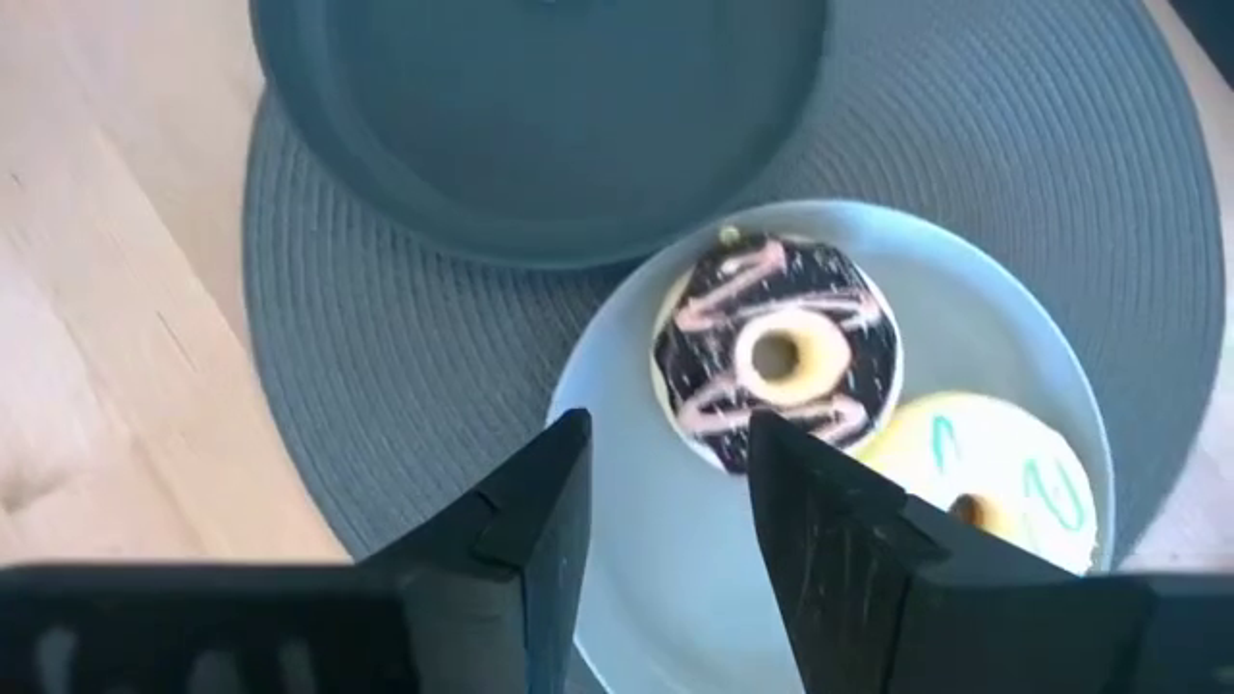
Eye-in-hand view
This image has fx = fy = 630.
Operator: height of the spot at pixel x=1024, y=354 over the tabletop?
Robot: 19 millimeters
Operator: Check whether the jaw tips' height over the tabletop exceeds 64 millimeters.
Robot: Yep
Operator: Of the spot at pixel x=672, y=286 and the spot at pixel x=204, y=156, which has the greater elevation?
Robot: The spot at pixel x=672, y=286
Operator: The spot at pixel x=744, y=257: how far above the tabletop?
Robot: 35 millimeters
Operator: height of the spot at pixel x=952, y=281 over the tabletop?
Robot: 18 millimeters
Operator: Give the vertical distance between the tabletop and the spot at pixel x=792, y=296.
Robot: 36 millimeters
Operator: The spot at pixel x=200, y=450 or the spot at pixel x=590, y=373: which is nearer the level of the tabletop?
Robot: The spot at pixel x=200, y=450
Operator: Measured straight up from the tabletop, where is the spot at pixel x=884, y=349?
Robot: 37 millimeters
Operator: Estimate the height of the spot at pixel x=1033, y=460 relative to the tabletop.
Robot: 38 millimeters
